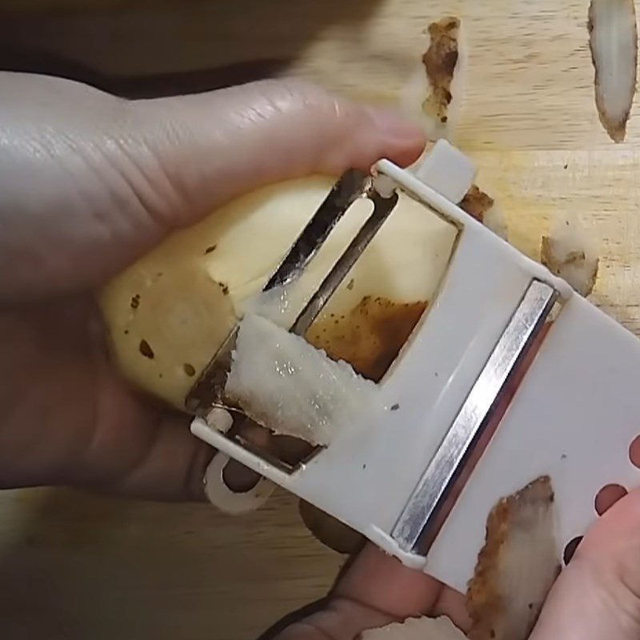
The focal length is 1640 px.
need width of the wet vegetable shavings near (294, 383)
Answer in centimetres. Roughly is fine. Just the number. -> 2
How long is the vegetable peel on board near (438, 80) at its longest point? Answer in centimetres. Roughly is fine. Just the number. -> 3
Let me know whether the slicer blade slot near (471, 421) exceeds 2 cm in width. Reply YES or NO. -> NO
